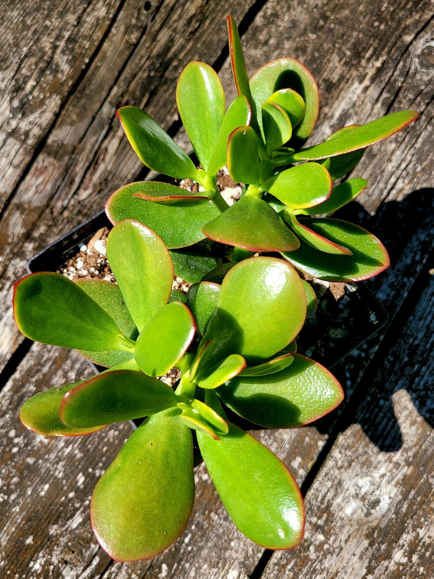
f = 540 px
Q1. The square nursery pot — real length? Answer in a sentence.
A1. My estimate is 14.9 centimeters.

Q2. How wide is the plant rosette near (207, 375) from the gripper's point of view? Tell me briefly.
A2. Somewhere near 10.5 centimeters.

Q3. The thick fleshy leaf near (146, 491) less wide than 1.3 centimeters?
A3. nope

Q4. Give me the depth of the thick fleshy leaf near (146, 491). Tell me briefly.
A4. Estimated at 16.0 centimeters.

